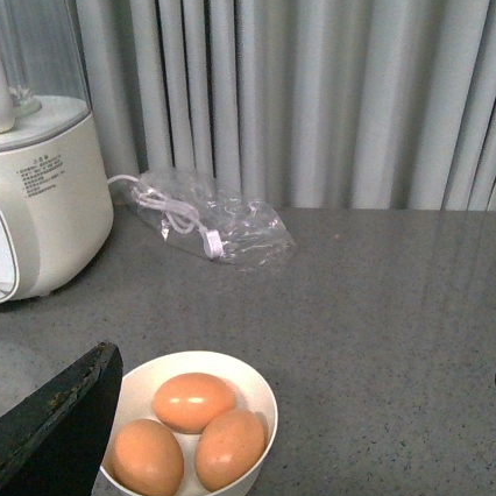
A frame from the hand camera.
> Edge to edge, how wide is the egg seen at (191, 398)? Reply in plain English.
It measures about 49 millimetres.
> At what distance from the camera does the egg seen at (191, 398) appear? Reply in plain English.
Approximately 320 millimetres.
